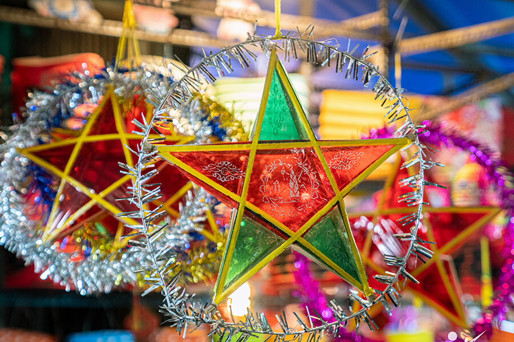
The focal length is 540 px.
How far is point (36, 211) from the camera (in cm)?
109.6
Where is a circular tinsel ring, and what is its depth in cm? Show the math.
Location: (176, 100)
Opposite edges: (220, 334), (332, 45)
Apparent span = sqrt((332 - 220)**2 + (334 - 45)**2) = 310 px
Real span ~ 41.9 cm
Depth = focal length * real span / apparent span = 540 * 41.9 / 310 = 73.0 cm
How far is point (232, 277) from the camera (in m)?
0.74
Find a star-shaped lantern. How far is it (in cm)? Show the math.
Location: (284, 188)
Opposite edges: (270, 52), (365, 294)
Apparent span = sqrt((365 - 270)**2 + (294 - 52)**2) = 260 px
Real span ~ 36.3 cm
Depth = focal length * real span / apparent span = 540 * 36.3 / 260 = 75.4 cm
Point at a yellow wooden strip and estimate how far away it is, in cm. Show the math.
Location: (242, 199)
Opposite edges: (220, 302), (274, 51)
Apparent span = sqrt((274 - 220)**2 + (302 - 51)**2) = 257 px
Real span ~ 34.8 cm
Depth = focal length * real span / apparent span = 540 * 34.8 / 257 = 73.1 cm
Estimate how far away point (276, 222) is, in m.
0.74
